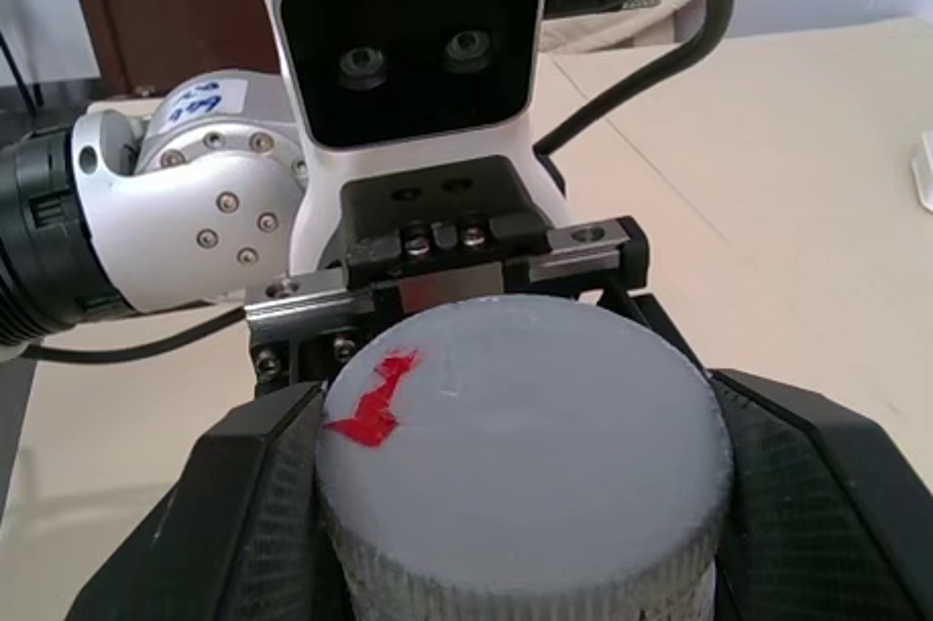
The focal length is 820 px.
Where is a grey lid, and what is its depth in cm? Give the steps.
Position in the image: (518, 459)
Endpoints: (318, 472), (730, 472)
Apparent size = 730 - 318 = 412 px
Real size ≈ 4.5 cm
Distance = focal length · real size / apparent size = 820 · 4.5 / 412 = 9.0 cm
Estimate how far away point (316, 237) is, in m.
0.176
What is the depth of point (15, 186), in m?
0.215
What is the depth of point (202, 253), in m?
0.223
